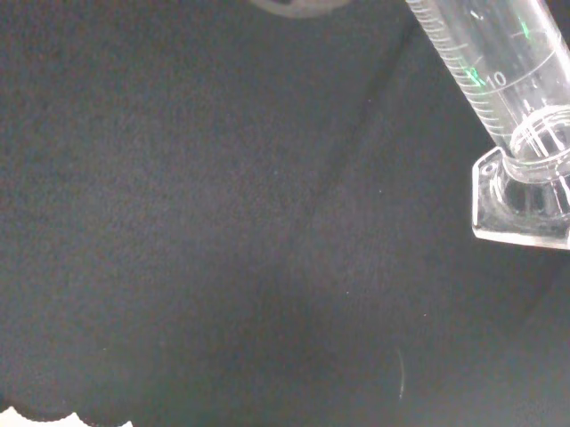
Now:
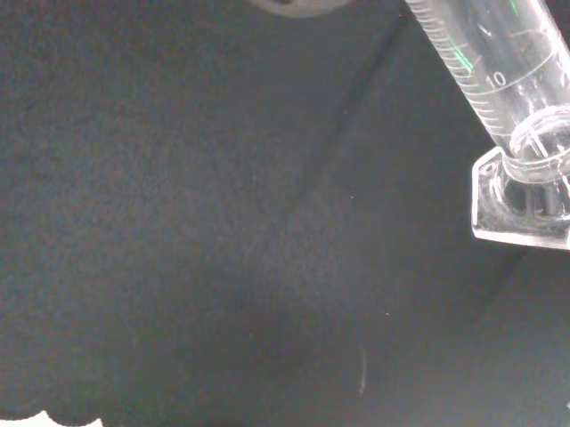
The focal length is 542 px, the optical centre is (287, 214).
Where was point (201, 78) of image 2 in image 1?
[216, 71]
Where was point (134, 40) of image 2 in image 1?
[146, 34]
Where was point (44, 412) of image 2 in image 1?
[74, 414]
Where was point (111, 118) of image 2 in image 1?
[127, 115]
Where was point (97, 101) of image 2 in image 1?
[112, 98]
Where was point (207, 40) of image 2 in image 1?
[220, 31]
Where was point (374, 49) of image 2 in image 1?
[397, 33]
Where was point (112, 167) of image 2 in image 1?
[130, 165]
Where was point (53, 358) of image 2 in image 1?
[80, 360]
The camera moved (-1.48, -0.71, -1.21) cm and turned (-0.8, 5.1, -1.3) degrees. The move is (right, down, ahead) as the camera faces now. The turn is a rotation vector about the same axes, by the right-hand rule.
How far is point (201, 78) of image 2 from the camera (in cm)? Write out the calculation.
Same point in image 1: (216, 71)
Lens distortion: small
With the camera's turn undone = (216, 71) rotated by (0.8, -5.1, 1.3) degrees = (169, 58)
Parallax in x = 169 - 201 = -32 px
Pixels from centre = 169 - 287 = -118 px
Depth = (focal length × move right - pixels from centre × move ahead) / parallax = (542 × (-1.48) - (-118) × (-1.21)) / (-32) = (-802.16 - 142.78) / (-32) = -944.94 / (-32) = 29.5 cm
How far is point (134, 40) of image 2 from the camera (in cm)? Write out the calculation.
Same point in image 1: (146, 34)
Lens distortion: small
With the camera's turn undone = (146, 34) rotated by (0.8, -5.1, 1.3) degrees = (97, 17)
Parallax in x = 97 - 134 = -37 px
Pixels from centre = 97 - 287 = -190 px
Depth = (focal length × move right - pixels from centre × move ahead) / parallax = (542 × (-1.48) - (-190) × (-1.21)) / (-37) = (-802.16 - 229.9) / (-37) = -1032.06 / (-37) = 27.9 cm
